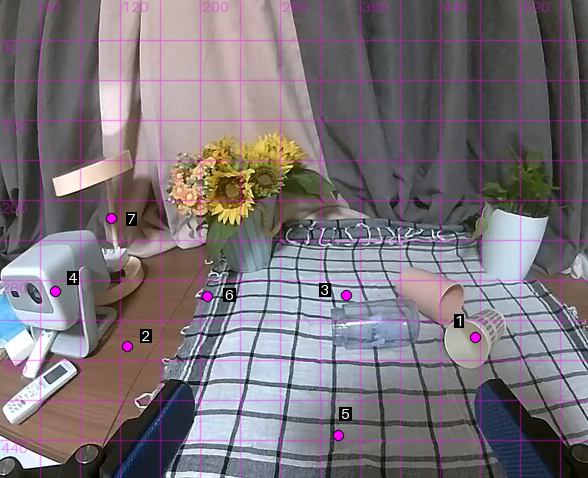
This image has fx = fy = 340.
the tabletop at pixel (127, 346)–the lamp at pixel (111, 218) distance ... 37.0 cm.
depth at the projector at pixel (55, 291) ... 42.8 cm.
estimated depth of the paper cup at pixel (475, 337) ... 40.1 cm.
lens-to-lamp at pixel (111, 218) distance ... 75.9 cm.
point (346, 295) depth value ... 61.5 cm.
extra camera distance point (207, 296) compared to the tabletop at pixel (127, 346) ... 11.5 cm.
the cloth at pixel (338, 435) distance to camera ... 34.3 cm.
